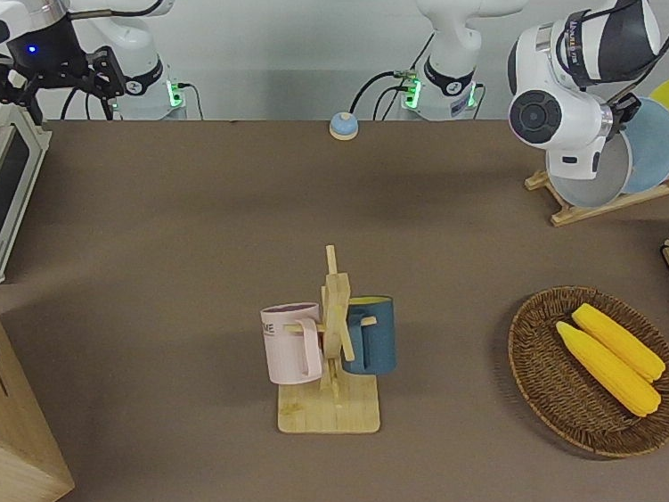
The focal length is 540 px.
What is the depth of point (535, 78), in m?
0.733
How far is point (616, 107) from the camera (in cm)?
87.8
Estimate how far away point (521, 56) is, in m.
0.762
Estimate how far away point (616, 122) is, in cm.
85.1
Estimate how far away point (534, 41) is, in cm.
75.1
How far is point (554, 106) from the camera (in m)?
0.708
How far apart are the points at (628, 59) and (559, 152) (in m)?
0.194
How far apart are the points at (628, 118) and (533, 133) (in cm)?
30.2
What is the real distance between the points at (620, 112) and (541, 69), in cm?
23.5
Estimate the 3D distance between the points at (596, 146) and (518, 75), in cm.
17.0
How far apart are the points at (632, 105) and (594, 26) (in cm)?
25.2
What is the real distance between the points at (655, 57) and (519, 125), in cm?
17.5
